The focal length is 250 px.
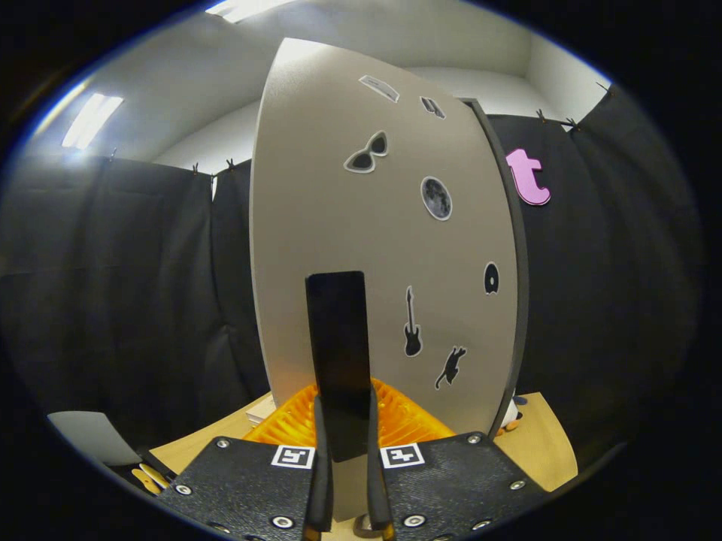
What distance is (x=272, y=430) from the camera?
0.08 metres

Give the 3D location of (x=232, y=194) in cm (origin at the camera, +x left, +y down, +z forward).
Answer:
(63.0, -44.2, 106.0)

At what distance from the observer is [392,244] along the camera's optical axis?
0.17 metres

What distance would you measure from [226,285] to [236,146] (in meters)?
0.97

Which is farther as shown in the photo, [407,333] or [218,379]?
[218,379]

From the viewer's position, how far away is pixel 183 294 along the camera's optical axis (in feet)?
3.04

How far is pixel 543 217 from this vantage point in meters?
0.65

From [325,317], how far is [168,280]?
3.784 feet

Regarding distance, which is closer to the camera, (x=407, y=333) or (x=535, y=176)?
(x=407, y=333)

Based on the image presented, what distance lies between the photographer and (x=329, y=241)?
14.9 cm

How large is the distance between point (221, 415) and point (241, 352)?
16.76 inches

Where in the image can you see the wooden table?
(545, 451)

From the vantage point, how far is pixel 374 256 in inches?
6.37

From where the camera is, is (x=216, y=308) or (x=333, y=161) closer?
(x=333, y=161)

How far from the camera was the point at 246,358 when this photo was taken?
96.1 cm

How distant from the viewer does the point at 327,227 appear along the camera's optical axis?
149 millimetres

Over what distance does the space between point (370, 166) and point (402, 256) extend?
0.08 metres

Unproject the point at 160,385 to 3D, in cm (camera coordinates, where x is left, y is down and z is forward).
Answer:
(92.9, 60.9, 73.9)
